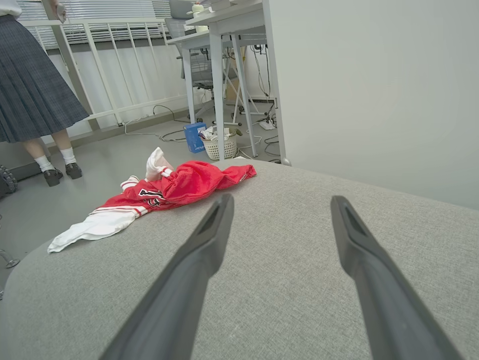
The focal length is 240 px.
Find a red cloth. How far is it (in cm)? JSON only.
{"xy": [197, 178], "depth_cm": 42.2}
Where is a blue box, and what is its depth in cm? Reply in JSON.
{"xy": [192, 129], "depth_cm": 173.7}
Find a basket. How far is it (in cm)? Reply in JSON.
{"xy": [210, 144], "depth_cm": 159.7}
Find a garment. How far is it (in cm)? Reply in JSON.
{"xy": [33, 105], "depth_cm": 140.0}
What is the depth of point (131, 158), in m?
1.88
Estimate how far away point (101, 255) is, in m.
0.34
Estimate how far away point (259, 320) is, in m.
0.22
